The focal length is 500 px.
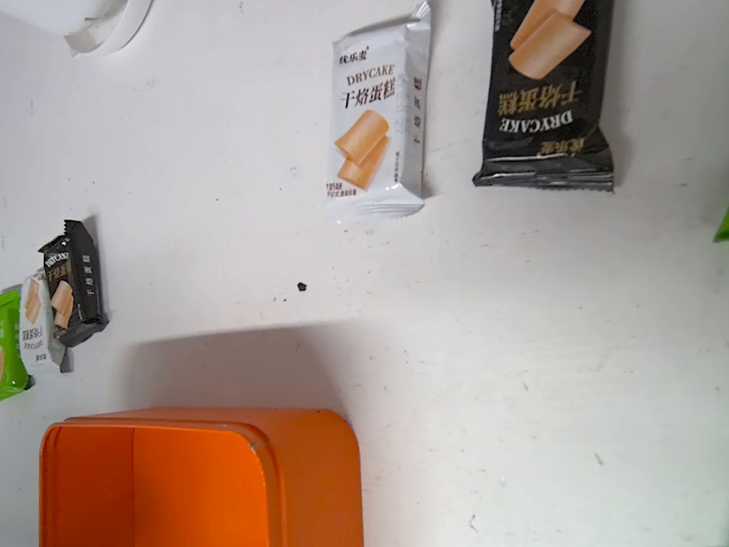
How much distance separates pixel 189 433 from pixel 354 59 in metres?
0.219

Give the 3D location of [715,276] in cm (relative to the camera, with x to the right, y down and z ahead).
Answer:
(11.8, 0.1, 16.4)

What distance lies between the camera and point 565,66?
0.187 metres

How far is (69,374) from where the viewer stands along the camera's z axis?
1.282 ft

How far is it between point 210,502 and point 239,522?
2.6 cm

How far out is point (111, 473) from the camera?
32.0 centimetres

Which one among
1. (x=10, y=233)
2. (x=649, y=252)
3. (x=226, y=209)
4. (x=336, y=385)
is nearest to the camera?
(x=649, y=252)

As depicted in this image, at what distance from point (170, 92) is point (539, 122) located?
25.4cm

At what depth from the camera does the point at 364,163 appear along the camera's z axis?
233 mm

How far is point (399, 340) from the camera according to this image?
0.229m

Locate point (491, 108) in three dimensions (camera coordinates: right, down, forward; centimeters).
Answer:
(5.0, -5.9, 20.2)

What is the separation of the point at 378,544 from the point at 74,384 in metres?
0.282

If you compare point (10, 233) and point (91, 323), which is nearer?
point (91, 323)

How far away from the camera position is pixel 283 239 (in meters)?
0.277

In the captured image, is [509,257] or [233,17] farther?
[233,17]

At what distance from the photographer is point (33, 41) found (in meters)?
0.468

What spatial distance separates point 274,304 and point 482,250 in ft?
0.396

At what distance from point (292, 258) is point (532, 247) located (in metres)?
0.128

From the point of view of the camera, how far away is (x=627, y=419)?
17.3cm

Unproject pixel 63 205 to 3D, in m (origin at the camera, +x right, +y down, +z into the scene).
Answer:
(-0.238, -0.048, 0.416)

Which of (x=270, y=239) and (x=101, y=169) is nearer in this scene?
(x=270, y=239)

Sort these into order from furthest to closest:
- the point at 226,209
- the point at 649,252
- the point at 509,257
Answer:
the point at 226,209 > the point at 509,257 > the point at 649,252

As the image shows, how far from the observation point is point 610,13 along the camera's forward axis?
18.3 cm
